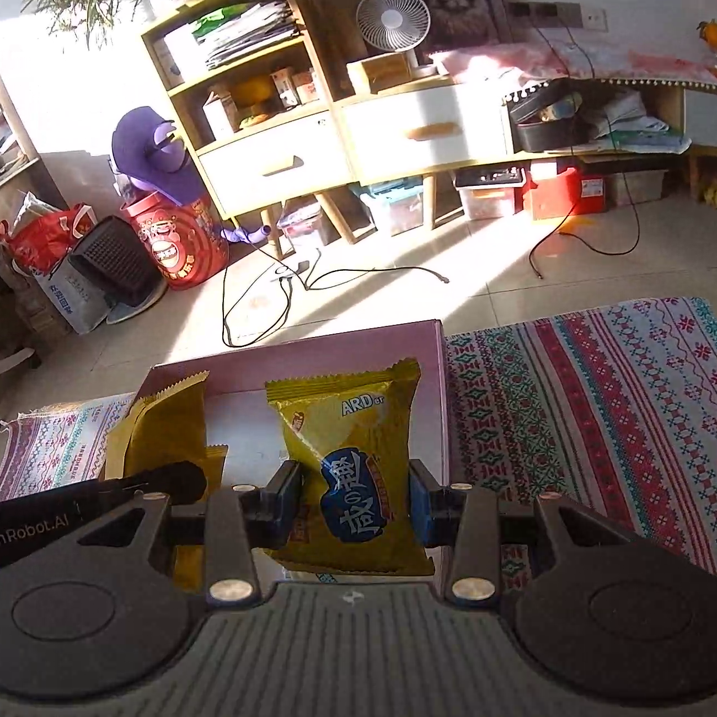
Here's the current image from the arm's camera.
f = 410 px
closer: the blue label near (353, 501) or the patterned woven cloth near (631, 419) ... the blue label
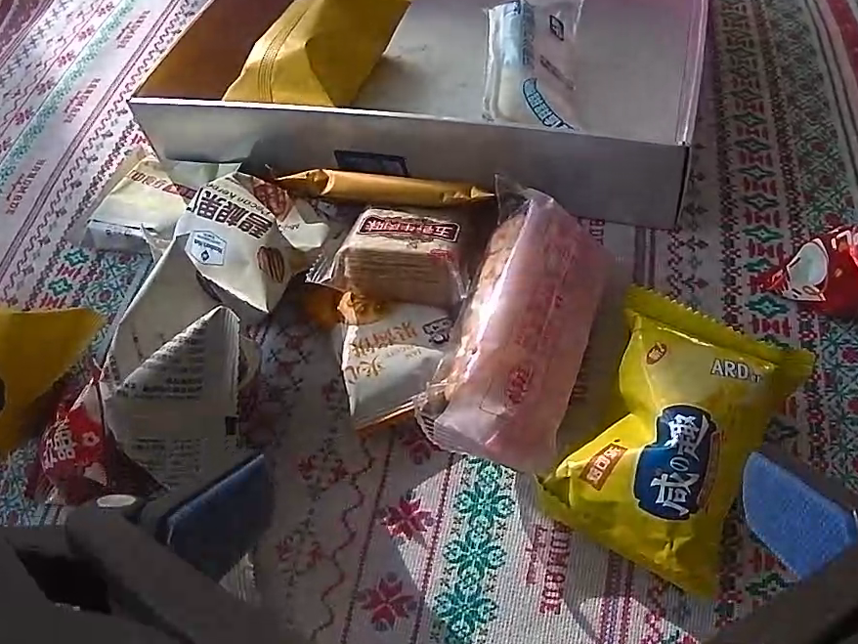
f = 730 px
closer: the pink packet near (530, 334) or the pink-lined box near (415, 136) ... the pink packet
